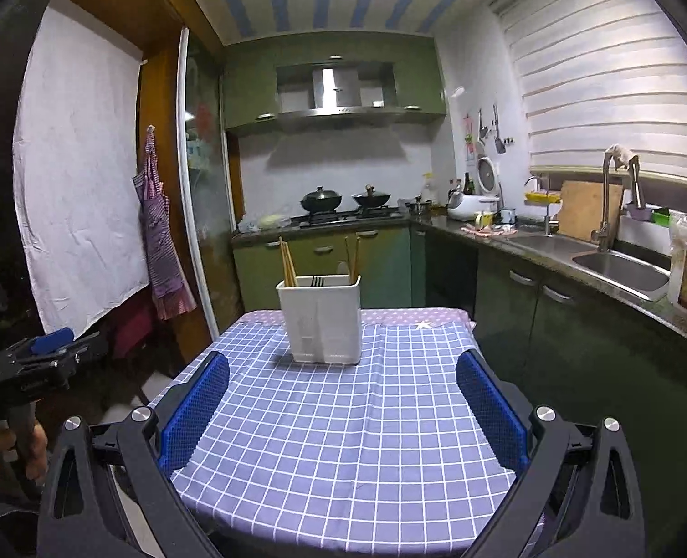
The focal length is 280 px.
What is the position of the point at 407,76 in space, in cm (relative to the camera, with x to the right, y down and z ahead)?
(52.3, -162.8, 178.6)

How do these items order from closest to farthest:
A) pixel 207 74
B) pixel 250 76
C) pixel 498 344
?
1. pixel 498 344
2. pixel 207 74
3. pixel 250 76

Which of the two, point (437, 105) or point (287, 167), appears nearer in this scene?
point (437, 105)

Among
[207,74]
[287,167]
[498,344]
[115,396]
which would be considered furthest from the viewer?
[287,167]

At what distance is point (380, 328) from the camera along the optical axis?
641mm

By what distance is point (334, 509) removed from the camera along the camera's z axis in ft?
0.77

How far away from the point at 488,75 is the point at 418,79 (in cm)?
62.4

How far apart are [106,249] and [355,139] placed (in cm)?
209.8

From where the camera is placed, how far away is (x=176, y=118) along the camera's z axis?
106.1cm

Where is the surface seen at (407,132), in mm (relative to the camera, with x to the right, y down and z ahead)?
(595, -1349, 2291)

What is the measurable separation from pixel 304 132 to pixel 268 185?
1.847ft

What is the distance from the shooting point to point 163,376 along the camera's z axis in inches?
63.55

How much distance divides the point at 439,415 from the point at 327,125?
2265 millimetres

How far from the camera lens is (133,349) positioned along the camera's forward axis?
1.20 metres

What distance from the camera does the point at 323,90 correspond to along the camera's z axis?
186.0cm

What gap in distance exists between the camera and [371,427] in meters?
0.36

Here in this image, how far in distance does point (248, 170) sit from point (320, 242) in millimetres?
1013

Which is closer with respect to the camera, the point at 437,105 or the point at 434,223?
the point at 434,223

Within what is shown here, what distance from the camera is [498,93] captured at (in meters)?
1.35

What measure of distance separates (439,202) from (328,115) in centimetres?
125.1

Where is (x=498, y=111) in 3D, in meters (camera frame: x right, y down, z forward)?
(1.037, -1.110, 1.409)

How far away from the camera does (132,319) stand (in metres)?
1.22

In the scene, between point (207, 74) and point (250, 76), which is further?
point (250, 76)
